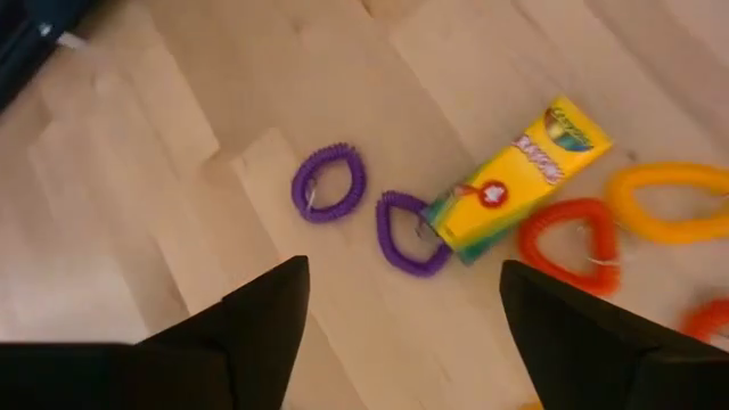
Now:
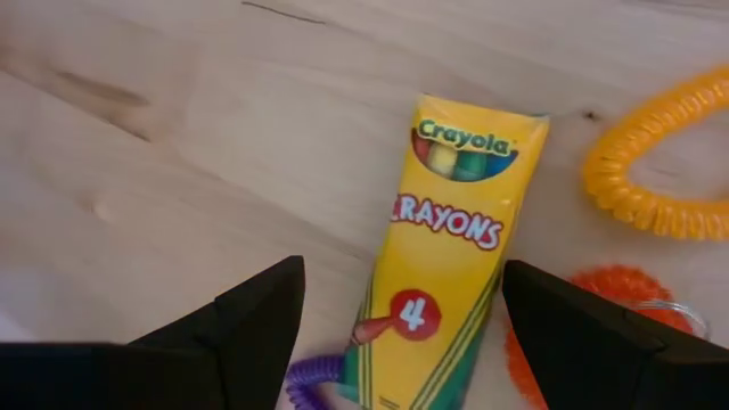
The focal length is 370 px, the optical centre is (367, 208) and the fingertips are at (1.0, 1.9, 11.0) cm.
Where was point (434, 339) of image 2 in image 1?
[495, 210]
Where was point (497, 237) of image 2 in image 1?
[557, 180]
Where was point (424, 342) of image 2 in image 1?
[488, 209]
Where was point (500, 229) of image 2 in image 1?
[561, 178]
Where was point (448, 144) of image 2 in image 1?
[562, 124]
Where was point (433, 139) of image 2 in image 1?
[556, 118]
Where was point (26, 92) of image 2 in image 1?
out of view
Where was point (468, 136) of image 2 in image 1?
[574, 126]
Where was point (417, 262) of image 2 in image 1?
[511, 169]
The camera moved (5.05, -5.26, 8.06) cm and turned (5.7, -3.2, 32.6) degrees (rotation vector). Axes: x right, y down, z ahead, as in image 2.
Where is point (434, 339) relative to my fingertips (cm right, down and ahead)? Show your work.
Same point in image 1: (495, 210)
Lens distortion: small
Without the rotation = (495, 210) rotated by (-5.7, 3.2, -32.6) degrees = (508, 169)
Parallax in y = 169 - 339 = -170 px
Pixels from centre = 169 - 208 = -39 px
Depth = (focal length * move down - pixels from centre * move ahead) / parallax = (370 * (-5.26) - (-39) * 8.06) / (-170) = (-1946.2 - (-314.34)) / (-170) = -1631.86 / (-170) = 9.6 cm
Right of the camera = (x - centre x) * depth / focal length = (434 - 367) * 9.6 / 370 = 1.7 cm
Down from the camera = (y - centre y) * depth / focal length = (339 - 208) * 9.6 / 370 = 3.4 cm
Offset = (right, down, depth) - fingertips = (1.7, 3.4, 9.6) - (1.0, 1.9, 11.0) = (0.7, 1.5, -1.4) cm
Between the fingers? maybe
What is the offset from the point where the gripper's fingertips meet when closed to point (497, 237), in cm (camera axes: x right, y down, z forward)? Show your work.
Same point in image 1: (557, 180)
Lens distortion: small
Without the rotation = (557, 180) rotated by (-5.7, 3.2, -32.6) degrees = (543, 110)
Parallax in y = 110 - 237 = -127 px
Pixels from centre = 110 - 208 = -98 px
Depth = (focal length * move down - pixels from centre * move ahead) / parallax = (370 * (-5.26) - (-98) * 8.06) / (-127) = (-1946.2 - (-789.88)) / (-127) = -1156.32 / (-127) = 9.1 cm
Right of the camera = (x - centre x) * depth / focal length = (497 - 367) * 9.1 / 370 = 3.2 cm
Down from the camera = (y - centre y) * depth / focal length = (237 - 208) * 9.1 / 370 = 0.7 cm
Offset = (right, down, depth) - fingertips = (3.2, 0.7, 9.1) - (1.0, 1.9, 11.0) = (2.2, -1.2, -1.9) cm
Between the fingers? maybe
